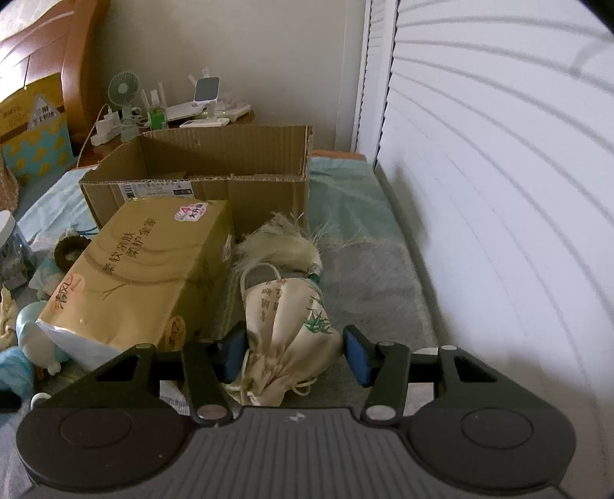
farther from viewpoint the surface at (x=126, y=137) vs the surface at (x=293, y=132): the surface at (x=126, y=137)
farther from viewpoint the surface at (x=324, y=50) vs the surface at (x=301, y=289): the surface at (x=324, y=50)
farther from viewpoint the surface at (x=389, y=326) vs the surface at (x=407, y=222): the surface at (x=407, y=222)
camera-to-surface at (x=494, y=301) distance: 0.142 meters
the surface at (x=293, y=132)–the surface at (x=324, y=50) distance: 0.637 meters
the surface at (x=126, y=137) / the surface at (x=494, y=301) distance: 0.878 meters
